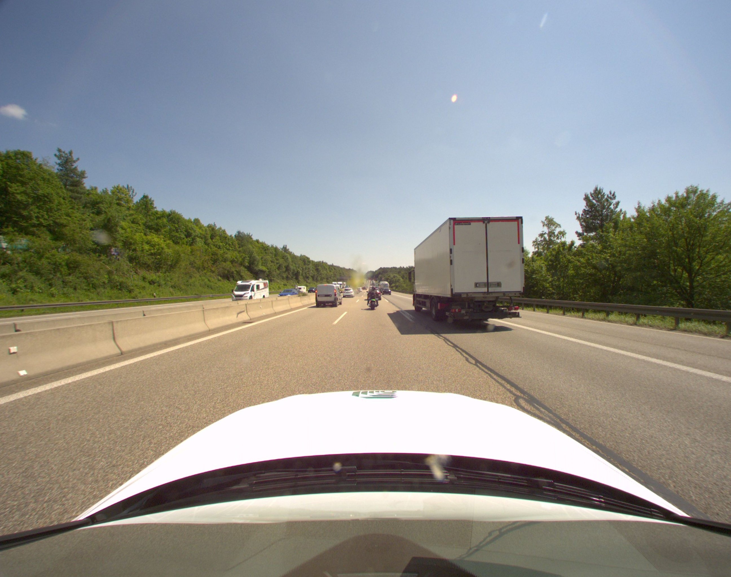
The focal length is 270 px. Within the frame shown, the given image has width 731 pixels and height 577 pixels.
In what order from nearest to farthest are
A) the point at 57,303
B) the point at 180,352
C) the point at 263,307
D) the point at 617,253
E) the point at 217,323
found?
the point at 180,352, the point at 217,323, the point at 263,307, the point at 617,253, the point at 57,303

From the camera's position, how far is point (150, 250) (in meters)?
45.8

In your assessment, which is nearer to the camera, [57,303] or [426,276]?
[426,276]

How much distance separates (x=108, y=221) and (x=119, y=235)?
6.44 feet

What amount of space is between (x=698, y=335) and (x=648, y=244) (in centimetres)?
1121

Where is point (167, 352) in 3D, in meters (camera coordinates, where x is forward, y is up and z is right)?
(6.92, -1.63, -5.14)

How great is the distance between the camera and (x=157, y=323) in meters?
7.87

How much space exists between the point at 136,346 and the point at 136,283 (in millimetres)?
42557

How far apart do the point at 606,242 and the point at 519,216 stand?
1515 cm

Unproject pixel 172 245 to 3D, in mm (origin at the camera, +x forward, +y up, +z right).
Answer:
(50330, 7526, -36519)

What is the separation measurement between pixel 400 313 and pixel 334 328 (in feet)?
20.4

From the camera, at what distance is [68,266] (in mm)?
30227

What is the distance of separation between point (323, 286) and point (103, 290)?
29043 millimetres

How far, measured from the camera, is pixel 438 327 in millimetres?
10472

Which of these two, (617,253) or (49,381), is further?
(617,253)

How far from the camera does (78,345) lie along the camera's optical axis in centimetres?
574

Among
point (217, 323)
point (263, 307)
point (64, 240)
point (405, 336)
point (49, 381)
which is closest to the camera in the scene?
point (49, 381)

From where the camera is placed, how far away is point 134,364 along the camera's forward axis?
578 centimetres

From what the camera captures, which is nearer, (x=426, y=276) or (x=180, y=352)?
(x=180, y=352)

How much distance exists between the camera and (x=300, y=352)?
6617 mm

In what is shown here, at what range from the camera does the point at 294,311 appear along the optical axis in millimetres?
18976

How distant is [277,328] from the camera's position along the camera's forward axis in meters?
10.7

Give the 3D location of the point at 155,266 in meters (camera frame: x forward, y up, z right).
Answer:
(44.96, 3.25, -35.35)
